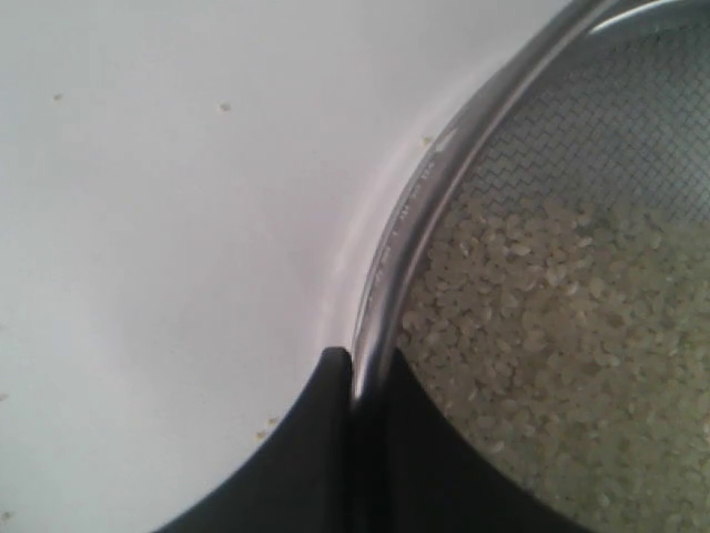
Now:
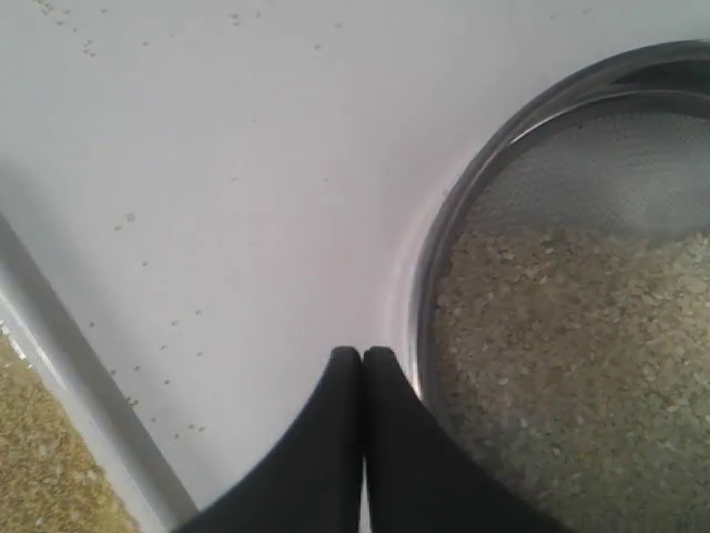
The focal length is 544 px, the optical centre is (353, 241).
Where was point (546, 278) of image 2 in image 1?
[576, 285]
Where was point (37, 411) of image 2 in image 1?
out of view
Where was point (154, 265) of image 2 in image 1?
out of view
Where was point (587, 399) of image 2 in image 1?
[618, 469]
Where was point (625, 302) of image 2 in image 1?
[688, 324]
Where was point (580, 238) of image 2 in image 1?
[634, 223]
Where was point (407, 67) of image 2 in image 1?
out of view
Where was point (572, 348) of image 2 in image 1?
[605, 394]
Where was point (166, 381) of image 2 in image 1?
out of view
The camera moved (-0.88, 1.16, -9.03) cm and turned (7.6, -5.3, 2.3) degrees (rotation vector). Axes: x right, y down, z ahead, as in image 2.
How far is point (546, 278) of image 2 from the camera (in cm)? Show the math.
Match in image 1: (576, 285)
Lens distortion: small
Without the rotation = (576, 285) rotated by (-7.6, 5.3, -2.3) degrees = (646, 352)
Disparity in x = 646 - 546 = 100 px
Pixels from centre = 646 - 353 = 293 px
Depth = (focal length * move right - pixels from centre * move ahead) / disparity = (544 * (-0.88) - 293 * (-9.03)) / 100 = (-478.72 - (-2645.79)) / 100 = 2167.07 / 100 = 21.7 cm
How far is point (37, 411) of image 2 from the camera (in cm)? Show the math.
Match in image 1: out of view, so can't triangulate
Estimated depth: about 21.6 cm
